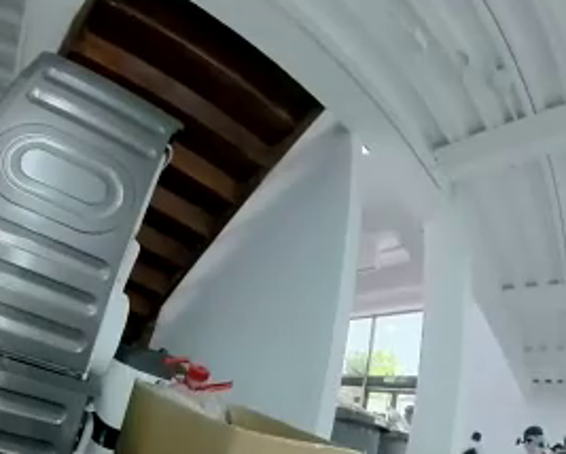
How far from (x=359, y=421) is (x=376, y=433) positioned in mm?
225

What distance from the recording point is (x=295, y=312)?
1384 millimetres

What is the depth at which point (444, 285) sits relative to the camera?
1894 millimetres

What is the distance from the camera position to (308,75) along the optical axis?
1583mm

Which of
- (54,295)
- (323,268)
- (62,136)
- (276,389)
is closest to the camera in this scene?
(54,295)

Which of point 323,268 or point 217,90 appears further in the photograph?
point 217,90

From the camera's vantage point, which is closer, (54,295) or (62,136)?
(54,295)

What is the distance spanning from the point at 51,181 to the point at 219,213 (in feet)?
4.622

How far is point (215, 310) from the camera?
6.139ft

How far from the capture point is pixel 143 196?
85.5 centimetres

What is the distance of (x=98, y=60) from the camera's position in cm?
140.5

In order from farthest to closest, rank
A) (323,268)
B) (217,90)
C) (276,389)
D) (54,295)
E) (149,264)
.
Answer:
(149,264) > (217,90) > (323,268) > (276,389) > (54,295)

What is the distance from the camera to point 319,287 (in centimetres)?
137.8

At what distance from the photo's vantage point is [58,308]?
58.9cm

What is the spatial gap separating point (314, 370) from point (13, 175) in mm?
1147

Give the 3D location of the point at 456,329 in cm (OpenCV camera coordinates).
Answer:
(97.5, 49.4, 168.5)

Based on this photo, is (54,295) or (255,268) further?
(255,268)

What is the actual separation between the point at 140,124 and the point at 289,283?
94.3cm

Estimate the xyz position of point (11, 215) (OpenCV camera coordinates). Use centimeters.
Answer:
(-59.6, -7.4, 58.7)

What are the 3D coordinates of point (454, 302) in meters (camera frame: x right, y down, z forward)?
(0.988, 0.365, 1.788)

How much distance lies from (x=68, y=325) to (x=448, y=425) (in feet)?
5.743

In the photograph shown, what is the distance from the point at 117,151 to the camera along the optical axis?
0.844 meters

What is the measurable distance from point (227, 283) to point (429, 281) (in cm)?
123.0
